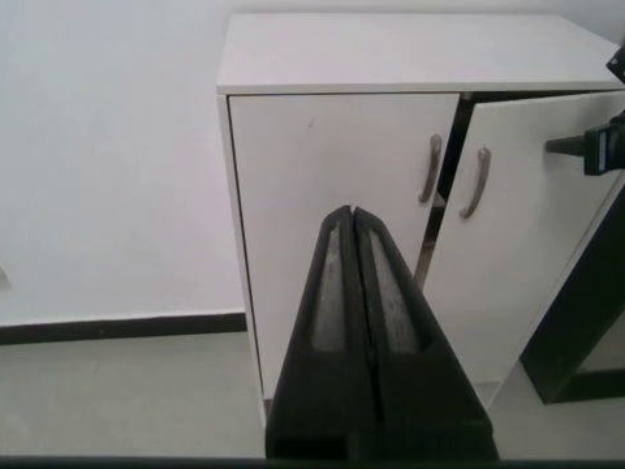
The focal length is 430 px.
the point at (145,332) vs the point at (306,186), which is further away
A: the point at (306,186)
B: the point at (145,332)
B: the point at (145,332)
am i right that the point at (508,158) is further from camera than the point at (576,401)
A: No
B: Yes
A: No
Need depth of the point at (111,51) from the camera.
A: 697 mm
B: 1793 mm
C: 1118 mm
A: 697 mm
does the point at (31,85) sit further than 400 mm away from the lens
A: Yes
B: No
A: Yes
